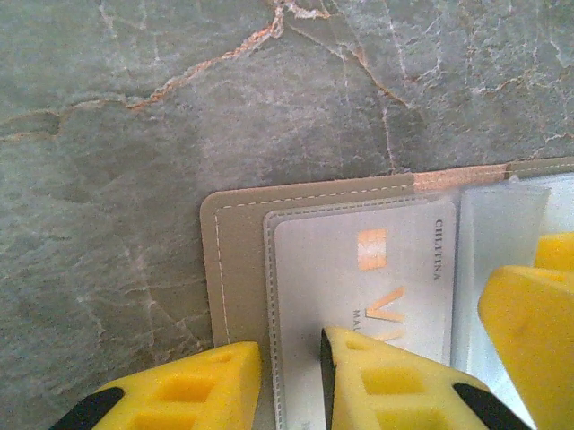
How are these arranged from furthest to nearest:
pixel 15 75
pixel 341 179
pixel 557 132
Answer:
pixel 557 132
pixel 341 179
pixel 15 75

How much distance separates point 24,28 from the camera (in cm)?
6.5

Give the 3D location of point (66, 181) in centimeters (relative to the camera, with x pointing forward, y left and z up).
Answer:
(7.2, 4.4, 0.7)

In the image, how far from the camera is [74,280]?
0.249 feet

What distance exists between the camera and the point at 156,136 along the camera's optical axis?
7.7cm

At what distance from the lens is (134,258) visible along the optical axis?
0.080 meters

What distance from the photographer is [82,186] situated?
7.3 cm

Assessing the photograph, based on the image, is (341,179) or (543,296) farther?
(341,179)

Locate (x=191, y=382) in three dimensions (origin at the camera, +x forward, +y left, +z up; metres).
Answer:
(0.070, 0.018, -0.033)

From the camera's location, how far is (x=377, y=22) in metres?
0.091

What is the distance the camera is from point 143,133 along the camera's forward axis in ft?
0.247

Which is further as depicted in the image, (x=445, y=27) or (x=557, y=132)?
(x=557, y=132)

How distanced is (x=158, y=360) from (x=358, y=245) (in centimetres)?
5.9

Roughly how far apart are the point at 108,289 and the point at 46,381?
0.079 ft

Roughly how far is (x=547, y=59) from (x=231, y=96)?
11.0 centimetres

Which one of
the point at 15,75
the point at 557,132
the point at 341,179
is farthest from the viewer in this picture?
the point at 557,132

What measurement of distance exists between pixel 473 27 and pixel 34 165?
0.394 feet

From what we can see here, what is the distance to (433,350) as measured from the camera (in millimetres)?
114

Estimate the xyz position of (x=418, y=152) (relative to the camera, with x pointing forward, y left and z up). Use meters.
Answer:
(0.104, -0.040, 0.019)

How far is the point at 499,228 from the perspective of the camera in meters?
0.114

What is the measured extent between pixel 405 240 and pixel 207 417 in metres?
0.071

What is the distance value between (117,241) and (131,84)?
3.4 cm

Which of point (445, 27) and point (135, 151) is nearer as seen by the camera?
point (135, 151)
